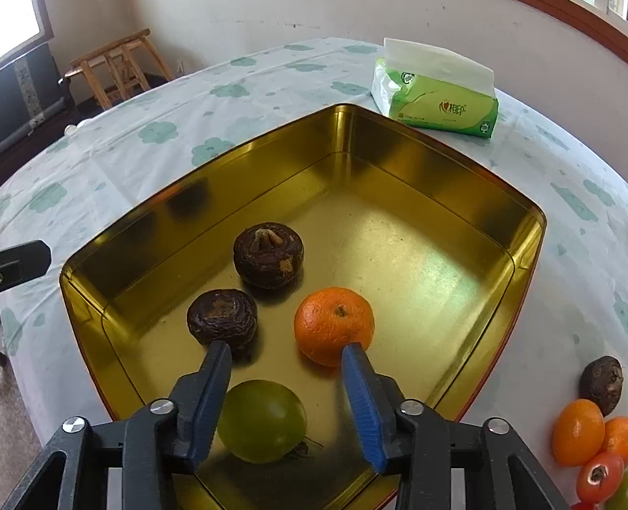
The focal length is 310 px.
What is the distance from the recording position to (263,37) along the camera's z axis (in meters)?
1.033

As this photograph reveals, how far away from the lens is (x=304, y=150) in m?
0.226

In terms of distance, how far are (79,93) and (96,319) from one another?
9.263ft

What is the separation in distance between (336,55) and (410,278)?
19.30 inches

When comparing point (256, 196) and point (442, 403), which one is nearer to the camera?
point (442, 403)

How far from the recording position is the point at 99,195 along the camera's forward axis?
231 millimetres

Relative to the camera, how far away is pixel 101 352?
11.8cm

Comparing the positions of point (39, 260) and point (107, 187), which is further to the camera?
point (107, 187)

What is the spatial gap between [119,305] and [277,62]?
1.545 ft

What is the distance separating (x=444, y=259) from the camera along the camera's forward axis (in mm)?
190

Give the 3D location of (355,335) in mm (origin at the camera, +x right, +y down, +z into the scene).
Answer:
(18, 35, 130)

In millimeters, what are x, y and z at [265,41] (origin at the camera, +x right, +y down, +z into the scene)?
(-176, -902, 1042)

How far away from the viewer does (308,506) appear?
102mm

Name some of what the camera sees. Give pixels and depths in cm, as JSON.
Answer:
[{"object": "gold tray", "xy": [472, 211], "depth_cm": 20.1}, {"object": "green tomato", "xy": [262, 420], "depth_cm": 10.1}, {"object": "green tissue pack", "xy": [437, 102], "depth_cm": 27.2}]

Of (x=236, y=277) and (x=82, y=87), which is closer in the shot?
(x=236, y=277)

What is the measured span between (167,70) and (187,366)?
1443 mm

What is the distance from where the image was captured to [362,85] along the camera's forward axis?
0.379 meters

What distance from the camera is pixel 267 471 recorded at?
11.2 cm
